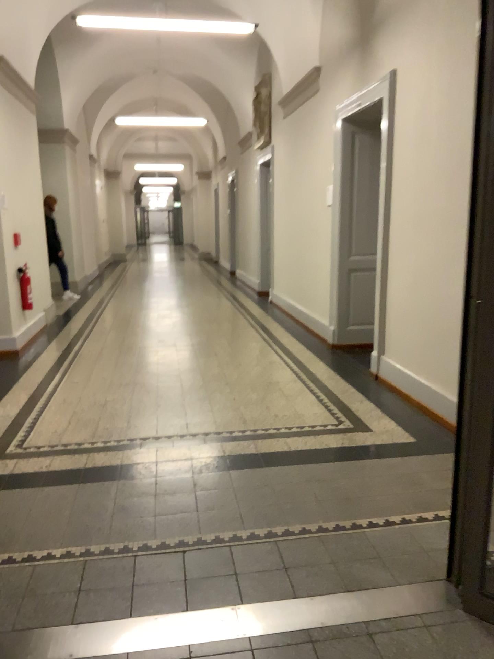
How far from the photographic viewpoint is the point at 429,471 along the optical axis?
2.98 metres

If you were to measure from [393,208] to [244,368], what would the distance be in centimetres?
185

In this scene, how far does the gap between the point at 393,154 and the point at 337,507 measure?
2.87m

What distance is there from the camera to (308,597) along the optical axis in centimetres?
200

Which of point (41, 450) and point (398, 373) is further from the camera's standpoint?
point (398, 373)

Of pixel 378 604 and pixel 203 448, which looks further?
pixel 203 448

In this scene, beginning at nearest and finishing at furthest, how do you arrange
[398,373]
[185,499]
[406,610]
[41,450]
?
[406,610] < [185,499] < [41,450] < [398,373]

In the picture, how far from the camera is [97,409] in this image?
396cm

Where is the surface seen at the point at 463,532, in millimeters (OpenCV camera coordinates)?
(772, 748, 1960)

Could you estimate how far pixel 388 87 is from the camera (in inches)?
176

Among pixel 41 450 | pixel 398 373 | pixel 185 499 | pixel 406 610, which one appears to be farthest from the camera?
pixel 398 373

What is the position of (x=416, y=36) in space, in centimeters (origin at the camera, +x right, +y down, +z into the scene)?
(123, -207, 398)

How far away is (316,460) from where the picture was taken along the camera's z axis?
314cm

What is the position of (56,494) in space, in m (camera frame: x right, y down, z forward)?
(-0.95, 0.86, 2.77)

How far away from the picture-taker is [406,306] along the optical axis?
14.1 feet

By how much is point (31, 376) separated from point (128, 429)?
5.33 feet

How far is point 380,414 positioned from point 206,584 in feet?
6.85

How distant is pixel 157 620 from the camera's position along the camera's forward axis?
74.4 inches

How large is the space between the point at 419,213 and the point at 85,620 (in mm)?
3322

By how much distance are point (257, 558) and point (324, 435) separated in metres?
1.36

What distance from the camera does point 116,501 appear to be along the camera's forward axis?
2.69m

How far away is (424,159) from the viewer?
390 cm

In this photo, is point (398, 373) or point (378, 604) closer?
point (378, 604)
